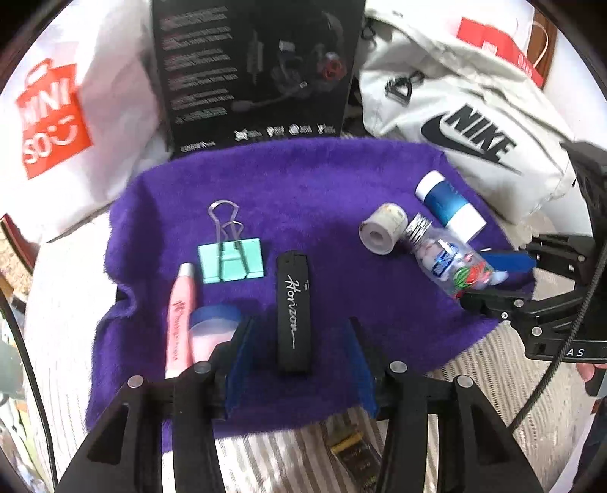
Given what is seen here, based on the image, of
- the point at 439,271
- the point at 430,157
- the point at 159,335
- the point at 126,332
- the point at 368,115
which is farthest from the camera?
the point at 368,115

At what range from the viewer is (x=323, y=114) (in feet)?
0.782

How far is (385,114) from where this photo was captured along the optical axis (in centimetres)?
23.4

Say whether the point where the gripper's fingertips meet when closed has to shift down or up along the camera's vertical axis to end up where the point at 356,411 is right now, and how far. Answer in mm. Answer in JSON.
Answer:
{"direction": "down", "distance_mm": 57}

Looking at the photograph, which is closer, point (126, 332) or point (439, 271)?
point (126, 332)

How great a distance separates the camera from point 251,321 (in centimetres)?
11.3

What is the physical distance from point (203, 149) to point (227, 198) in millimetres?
96

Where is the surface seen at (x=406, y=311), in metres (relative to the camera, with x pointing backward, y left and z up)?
(-0.154, -0.077, -0.035)

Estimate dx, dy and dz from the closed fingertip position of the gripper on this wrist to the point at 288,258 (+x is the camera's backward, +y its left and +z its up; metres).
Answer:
(-0.025, 0.008, 0.038)

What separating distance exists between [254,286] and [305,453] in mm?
116

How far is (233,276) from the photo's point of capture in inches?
5.99

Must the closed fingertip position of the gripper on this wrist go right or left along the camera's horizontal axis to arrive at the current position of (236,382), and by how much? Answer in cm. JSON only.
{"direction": "left", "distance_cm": 2.4}

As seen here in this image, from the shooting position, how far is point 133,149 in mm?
169

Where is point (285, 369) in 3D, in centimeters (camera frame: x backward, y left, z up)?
(-12.1, 0.8, -6.0)

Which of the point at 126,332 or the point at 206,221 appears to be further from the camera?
the point at 206,221

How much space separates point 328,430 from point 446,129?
0.312 m

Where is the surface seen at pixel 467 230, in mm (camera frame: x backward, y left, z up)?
(-168, -151, 30)

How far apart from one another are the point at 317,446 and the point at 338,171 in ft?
0.767

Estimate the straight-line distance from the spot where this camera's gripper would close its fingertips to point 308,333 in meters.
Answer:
0.008

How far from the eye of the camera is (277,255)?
169 mm

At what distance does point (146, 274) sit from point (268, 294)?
89 mm

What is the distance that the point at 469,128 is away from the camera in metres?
0.182

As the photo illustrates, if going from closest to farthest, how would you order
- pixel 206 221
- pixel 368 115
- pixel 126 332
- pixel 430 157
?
1. pixel 126 332
2. pixel 206 221
3. pixel 430 157
4. pixel 368 115

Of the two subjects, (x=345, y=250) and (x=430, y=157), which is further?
(x=430, y=157)

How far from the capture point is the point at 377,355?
3.20 inches

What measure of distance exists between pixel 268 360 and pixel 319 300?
52mm

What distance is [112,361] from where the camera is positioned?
3.44 inches
